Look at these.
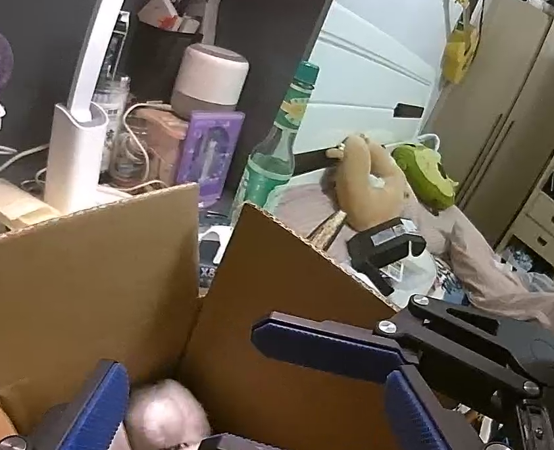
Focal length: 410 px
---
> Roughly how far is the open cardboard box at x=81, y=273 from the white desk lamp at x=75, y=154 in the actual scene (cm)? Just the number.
24.5
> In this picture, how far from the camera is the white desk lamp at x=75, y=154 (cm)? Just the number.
36.8
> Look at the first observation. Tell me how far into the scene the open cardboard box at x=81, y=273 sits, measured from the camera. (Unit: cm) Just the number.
17.0
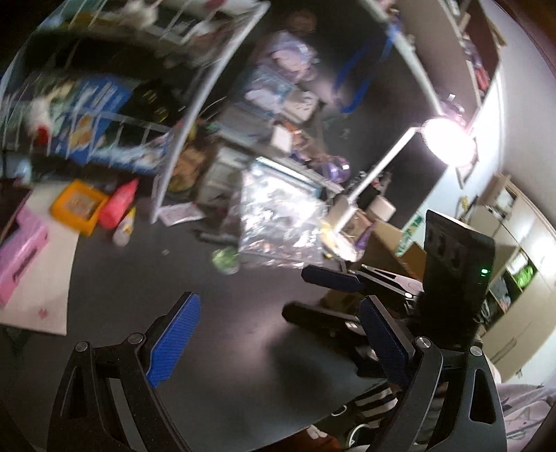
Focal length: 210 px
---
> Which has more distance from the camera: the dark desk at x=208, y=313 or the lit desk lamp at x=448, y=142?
lit desk lamp
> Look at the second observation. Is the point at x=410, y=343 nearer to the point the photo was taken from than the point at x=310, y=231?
yes
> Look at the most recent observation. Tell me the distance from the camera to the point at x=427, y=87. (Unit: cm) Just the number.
32.5
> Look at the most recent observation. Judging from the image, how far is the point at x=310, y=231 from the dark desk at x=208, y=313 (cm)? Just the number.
29.5
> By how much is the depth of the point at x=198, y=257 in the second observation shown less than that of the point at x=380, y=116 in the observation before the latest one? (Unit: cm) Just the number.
96.7
